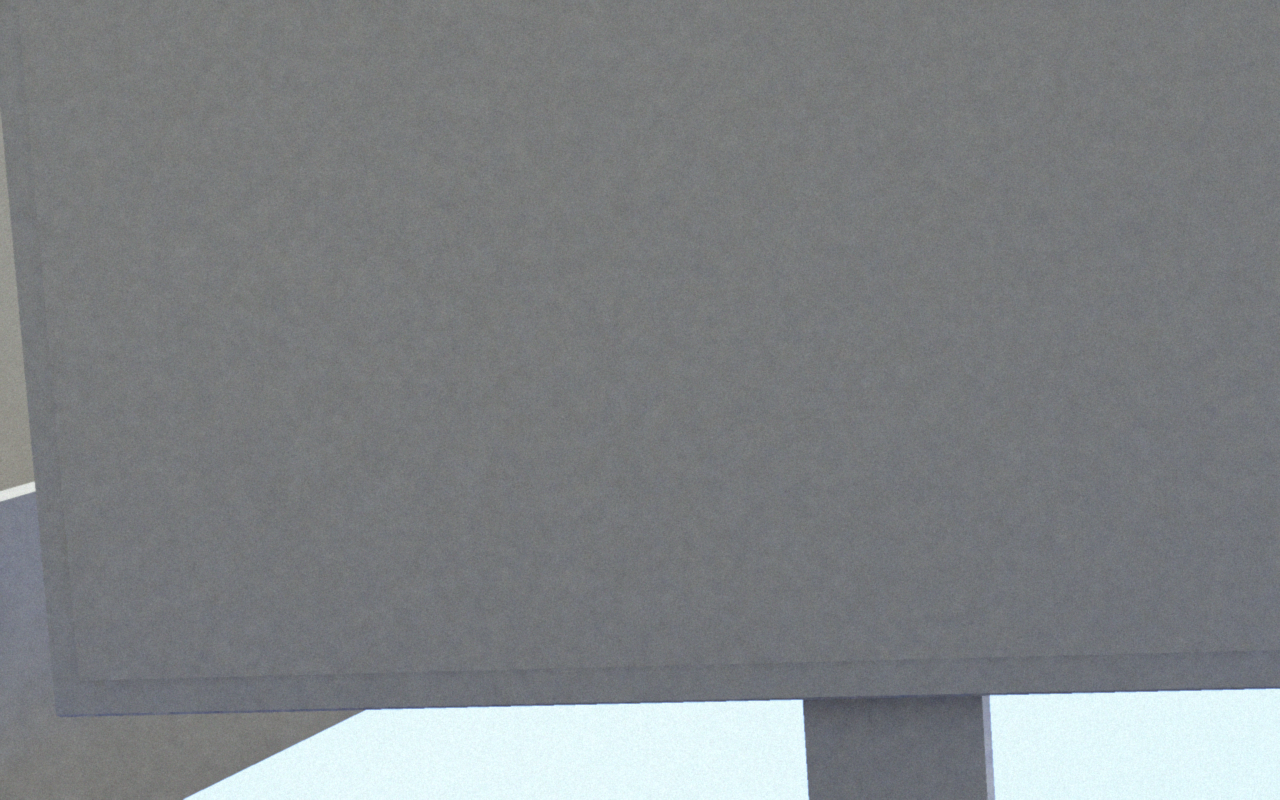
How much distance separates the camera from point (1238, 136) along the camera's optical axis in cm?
90.8

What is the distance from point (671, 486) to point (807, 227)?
89 millimetres

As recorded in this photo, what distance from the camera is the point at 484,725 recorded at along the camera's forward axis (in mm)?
1532

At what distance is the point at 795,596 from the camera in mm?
951

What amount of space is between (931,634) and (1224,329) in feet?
0.413

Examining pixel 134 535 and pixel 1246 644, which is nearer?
pixel 1246 644

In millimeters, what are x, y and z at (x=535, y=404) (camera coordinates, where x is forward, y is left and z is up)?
(959, 32, -1)

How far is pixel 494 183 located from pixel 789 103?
0.306 feet

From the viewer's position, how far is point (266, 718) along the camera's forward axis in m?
1.703

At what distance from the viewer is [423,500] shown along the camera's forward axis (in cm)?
97.0

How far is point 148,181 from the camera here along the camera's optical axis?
3.193ft

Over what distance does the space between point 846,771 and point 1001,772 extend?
1.376ft

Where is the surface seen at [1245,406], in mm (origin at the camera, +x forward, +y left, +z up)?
(918, -176, -2)

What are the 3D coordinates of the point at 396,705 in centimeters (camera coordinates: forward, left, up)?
(98.1, 7.6, -9.5)

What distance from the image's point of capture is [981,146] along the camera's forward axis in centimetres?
92.3

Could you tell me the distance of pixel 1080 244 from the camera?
921mm

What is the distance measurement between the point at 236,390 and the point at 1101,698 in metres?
0.643

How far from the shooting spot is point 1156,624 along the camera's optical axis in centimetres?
93.2

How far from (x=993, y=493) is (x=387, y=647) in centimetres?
19.4
